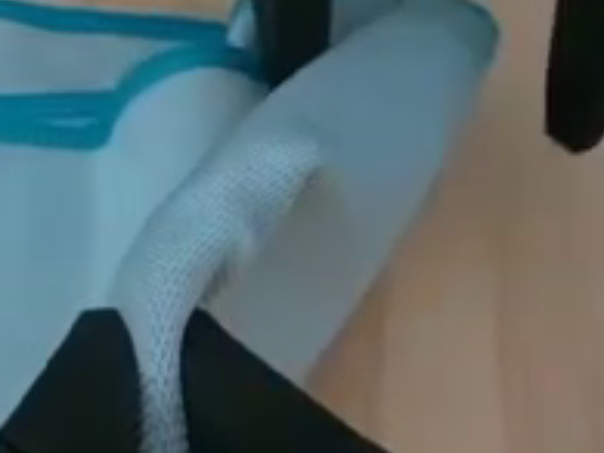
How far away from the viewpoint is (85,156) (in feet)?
0.684

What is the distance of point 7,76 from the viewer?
0.214m

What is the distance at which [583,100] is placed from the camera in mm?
209

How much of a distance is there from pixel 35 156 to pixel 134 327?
0.116 meters

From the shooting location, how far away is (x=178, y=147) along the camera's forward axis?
0.203m

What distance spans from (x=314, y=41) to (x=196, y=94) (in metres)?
0.031

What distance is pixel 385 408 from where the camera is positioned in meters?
0.205

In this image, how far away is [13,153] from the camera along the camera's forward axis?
0.204 meters

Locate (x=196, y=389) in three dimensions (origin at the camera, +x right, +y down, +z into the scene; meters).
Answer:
(-0.009, 0.014, 0.086)

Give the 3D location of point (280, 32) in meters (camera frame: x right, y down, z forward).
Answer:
(-0.004, -0.035, 0.187)

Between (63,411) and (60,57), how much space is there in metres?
0.156

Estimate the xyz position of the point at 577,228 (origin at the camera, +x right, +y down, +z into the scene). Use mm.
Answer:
(58, 0, 242)

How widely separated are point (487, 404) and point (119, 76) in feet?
0.337

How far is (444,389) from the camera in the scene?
0.211 meters

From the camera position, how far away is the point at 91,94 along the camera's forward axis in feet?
0.715

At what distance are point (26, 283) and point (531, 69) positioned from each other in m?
0.138

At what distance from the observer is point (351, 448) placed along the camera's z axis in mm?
77
